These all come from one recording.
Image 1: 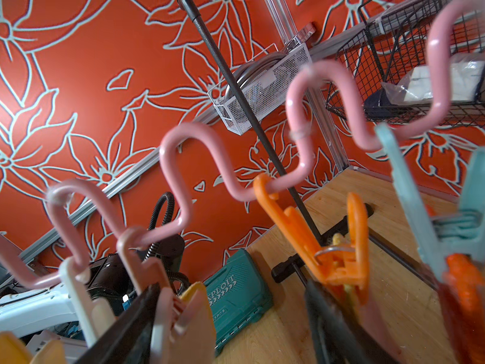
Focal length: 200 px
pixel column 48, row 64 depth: 48.3cm
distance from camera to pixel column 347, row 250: 9.3cm
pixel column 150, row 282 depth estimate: 11.5cm
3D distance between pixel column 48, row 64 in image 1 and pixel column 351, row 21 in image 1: 73.0cm
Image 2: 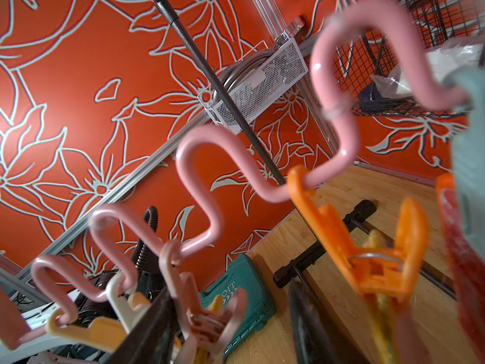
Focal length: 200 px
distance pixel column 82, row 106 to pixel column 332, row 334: 68.2cm
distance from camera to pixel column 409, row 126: 48.4cm
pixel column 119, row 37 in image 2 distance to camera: 50.3cm
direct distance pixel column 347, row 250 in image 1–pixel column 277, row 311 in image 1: 48.8cm
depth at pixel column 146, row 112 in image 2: 56.5cm
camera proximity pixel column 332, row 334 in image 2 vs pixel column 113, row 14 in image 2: Pixel column 332, row 334 in image 2
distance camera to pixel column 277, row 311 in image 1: 50.2cm
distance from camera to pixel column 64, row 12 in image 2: 45.8cm
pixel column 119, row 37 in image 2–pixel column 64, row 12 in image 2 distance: 12.5cm
